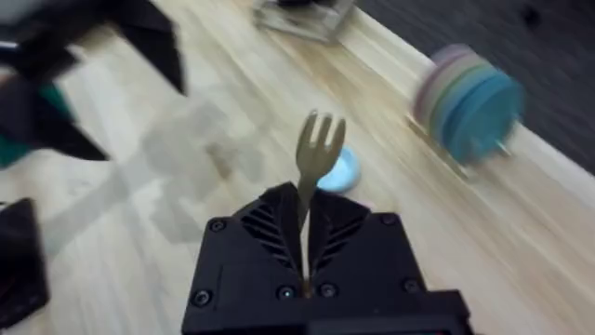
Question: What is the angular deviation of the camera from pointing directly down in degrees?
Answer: 31°.

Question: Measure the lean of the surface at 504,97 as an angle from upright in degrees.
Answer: 23°.

